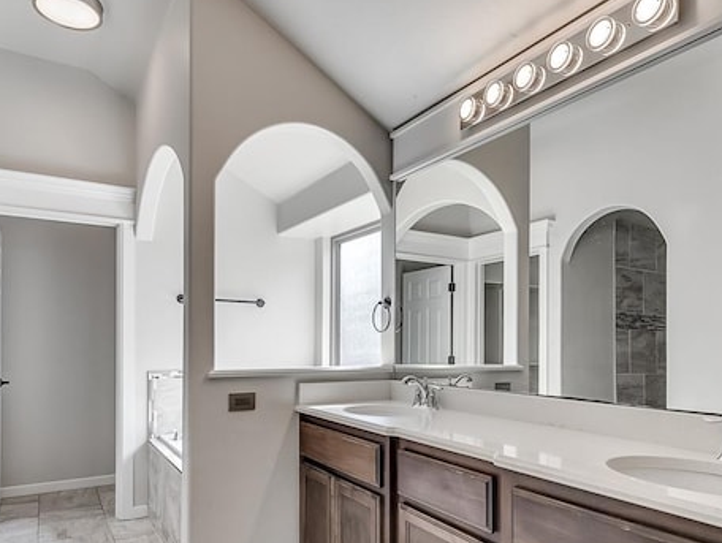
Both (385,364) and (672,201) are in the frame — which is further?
(385,364)

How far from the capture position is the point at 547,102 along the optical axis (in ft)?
6.60

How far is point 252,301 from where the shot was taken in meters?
4.37

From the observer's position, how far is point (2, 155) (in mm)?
3462

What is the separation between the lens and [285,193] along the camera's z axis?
14.6 feet

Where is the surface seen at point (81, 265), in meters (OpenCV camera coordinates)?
(-2.26, -0.04, 4.46)

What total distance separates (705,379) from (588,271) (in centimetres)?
53

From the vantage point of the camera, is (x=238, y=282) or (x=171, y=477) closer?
(x=171, y=477)

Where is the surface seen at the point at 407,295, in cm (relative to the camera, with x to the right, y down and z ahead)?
(24, 13, 283)

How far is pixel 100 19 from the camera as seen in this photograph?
3.05 m

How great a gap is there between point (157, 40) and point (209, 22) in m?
0.86

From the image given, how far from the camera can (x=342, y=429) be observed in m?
2.20

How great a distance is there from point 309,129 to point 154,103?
43.1 inches

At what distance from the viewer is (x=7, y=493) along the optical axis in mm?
4026

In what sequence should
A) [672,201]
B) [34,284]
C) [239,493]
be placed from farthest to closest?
[34,284]
[239,493]
[672,201]

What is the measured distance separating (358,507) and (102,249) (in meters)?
3.44

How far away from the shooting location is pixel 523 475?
1.41 m

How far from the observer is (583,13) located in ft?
6.25

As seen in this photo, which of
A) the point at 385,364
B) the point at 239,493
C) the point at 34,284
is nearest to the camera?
the point at 239,493

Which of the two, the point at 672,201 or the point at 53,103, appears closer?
the point at 672,201

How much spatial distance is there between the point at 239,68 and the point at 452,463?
76.0 inches

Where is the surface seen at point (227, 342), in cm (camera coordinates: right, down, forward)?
(-106, 57, 434)

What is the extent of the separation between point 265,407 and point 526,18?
188cm
